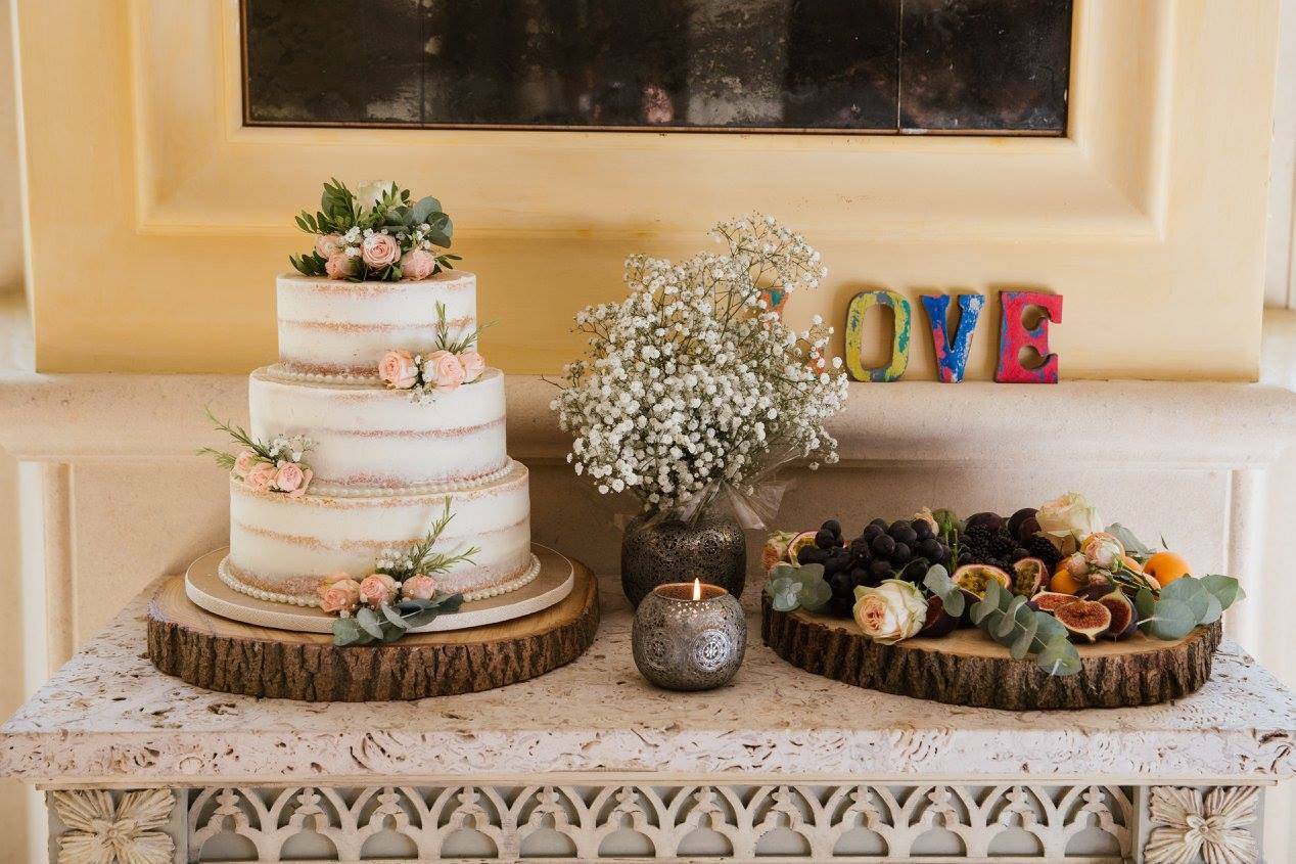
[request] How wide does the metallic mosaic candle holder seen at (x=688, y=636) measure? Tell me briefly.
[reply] Roughly 0.3 ft.
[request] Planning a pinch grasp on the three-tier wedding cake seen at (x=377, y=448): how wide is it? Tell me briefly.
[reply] 0.8 ft, roughly.
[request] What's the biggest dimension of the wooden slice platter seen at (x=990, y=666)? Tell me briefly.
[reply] Roughly 1.1 ft.
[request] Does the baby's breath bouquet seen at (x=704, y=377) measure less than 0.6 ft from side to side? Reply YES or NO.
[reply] NO.
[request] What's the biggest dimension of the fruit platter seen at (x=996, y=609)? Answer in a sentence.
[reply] It's about 1.2 ft long.
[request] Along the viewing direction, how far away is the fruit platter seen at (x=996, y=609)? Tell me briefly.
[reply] Approximately 5.1 ft.
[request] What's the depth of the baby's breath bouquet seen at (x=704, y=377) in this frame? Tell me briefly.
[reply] 5.4 ft from the camera.
